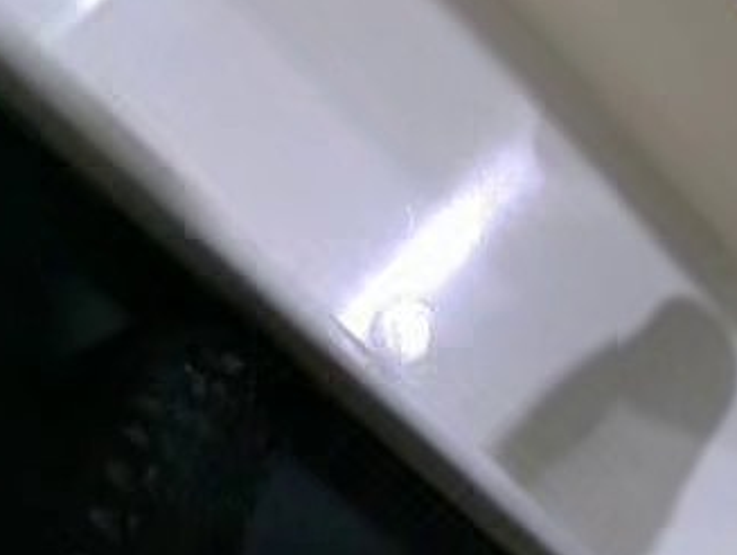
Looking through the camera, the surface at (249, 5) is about 4.0in away.
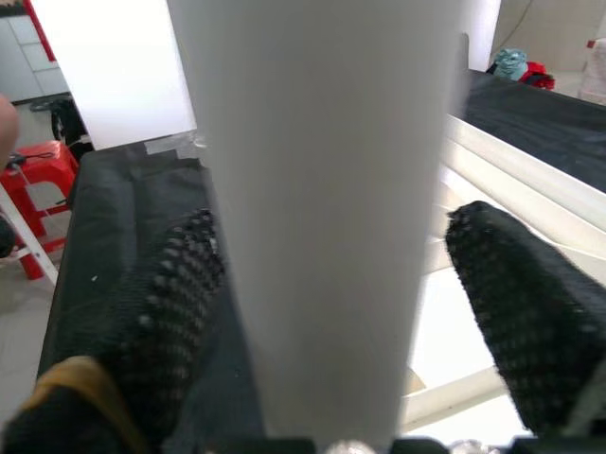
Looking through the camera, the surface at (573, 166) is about 24.2in away.
